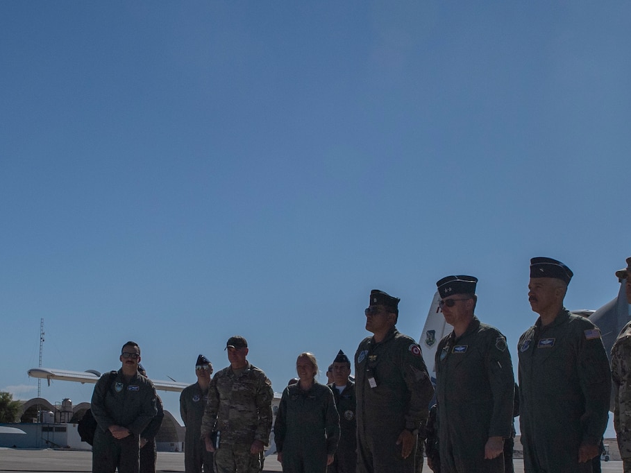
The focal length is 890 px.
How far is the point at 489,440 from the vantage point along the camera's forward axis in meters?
5.50

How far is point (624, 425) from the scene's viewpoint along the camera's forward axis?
5.17 metres

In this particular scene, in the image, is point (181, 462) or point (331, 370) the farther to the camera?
point (181, 462)

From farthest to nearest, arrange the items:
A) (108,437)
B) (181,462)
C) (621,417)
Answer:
1. (181,462)
2. (108,437)
3. (621,417)

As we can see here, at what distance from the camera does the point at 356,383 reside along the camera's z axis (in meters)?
6.31

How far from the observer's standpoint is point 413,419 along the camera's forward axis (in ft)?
20.3

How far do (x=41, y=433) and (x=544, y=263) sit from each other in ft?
200

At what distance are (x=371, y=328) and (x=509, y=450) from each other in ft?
4.09

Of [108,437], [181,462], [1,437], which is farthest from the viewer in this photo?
[1,437]

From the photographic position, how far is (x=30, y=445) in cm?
6204

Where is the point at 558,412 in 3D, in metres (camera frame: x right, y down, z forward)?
(1.37, 1.01, 5.31)

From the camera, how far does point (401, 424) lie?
624 centimetres

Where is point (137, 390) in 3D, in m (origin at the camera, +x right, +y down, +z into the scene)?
(-1.79, 1.55, 8.82)

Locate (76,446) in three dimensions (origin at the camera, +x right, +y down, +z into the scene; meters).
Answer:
(-16.73, 14.70, 60.75)

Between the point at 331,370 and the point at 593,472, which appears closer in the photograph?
the point at 593,472

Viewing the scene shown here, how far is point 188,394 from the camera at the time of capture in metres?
11.6

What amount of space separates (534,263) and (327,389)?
9.96 feet

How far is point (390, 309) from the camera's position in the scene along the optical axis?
656cm

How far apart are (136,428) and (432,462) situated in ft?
15.9

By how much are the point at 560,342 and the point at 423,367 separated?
129cm

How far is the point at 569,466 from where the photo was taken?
5.22 metres

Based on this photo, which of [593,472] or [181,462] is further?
[181,462]

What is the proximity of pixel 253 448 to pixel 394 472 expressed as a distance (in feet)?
8.01
